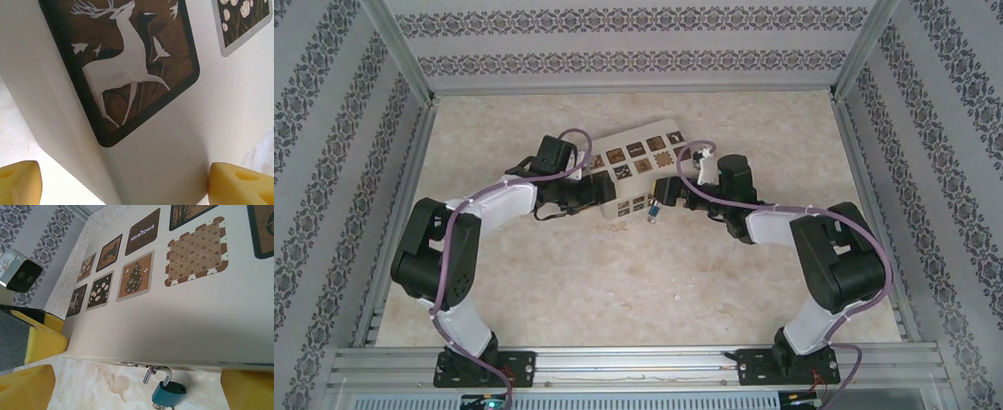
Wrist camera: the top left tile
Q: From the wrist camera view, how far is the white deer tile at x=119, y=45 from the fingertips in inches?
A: 2.0 in
